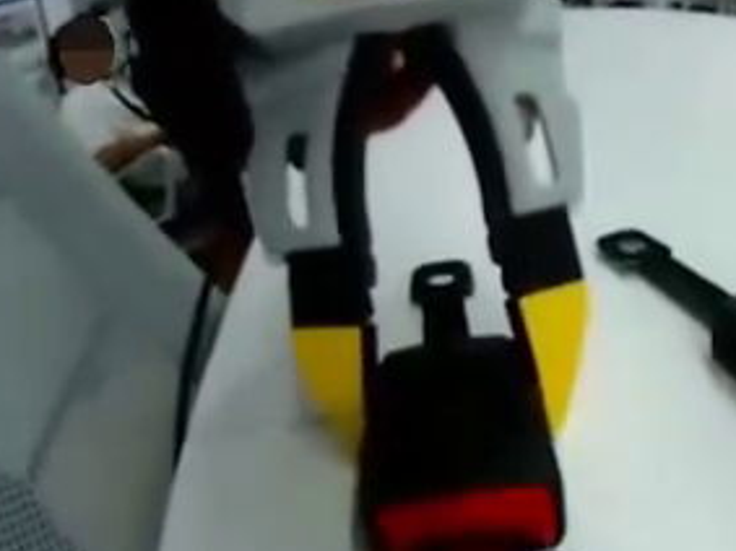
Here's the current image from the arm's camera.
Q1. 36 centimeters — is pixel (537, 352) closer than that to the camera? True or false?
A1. true

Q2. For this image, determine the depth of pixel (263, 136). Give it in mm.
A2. 156 millimeters

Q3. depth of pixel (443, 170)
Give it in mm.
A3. 374 millimeters

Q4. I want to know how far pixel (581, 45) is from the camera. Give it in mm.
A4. 775 millimeters

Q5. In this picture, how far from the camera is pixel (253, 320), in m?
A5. 0.264 meters

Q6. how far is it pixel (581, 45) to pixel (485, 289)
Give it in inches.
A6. 28.0 inches

